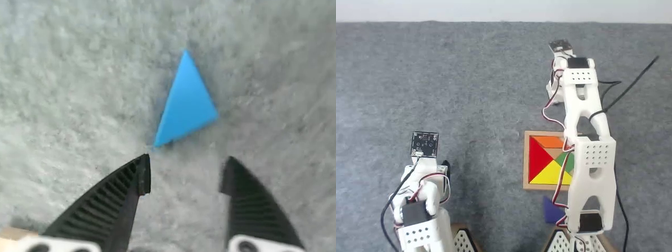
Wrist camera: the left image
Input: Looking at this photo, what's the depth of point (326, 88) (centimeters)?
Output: ~12.3 centimeters
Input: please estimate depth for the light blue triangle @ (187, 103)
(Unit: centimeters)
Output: ~11.5 centimeters
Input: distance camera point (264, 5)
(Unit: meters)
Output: ~0.111 meters
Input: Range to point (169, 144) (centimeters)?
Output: ~13.3 centimeters
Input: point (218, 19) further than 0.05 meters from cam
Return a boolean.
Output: True
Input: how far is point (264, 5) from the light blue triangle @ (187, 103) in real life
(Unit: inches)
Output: ~2.1 inches
